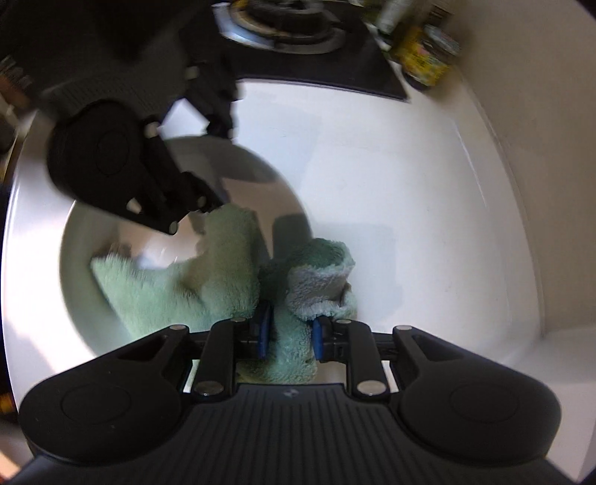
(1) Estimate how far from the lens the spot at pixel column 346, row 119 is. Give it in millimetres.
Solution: The spot at pixel column 346, row 119 appears at a camera distance of 321 millimetres.
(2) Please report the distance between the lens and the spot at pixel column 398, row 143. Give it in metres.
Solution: In camera coordinates, the spot at pixel column 398, row 143 has a depth of 0.331 metres.
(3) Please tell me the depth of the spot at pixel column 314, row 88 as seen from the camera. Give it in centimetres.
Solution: From the viewpoint of this photo, the spot at pixel column 314, row 88 is 32.4 centimetres away.
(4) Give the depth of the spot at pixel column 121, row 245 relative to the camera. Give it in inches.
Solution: The depth of the spot at pixel column 121, row 245 is 8.1 inches.
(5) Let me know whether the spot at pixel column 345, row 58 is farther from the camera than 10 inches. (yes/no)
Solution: yes
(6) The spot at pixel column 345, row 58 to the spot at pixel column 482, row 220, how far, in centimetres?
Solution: Measured point to point, the spot at pixel column 345, row 58 and the spot at pixel column 482, row 220 are 31.6 centimetres apart.
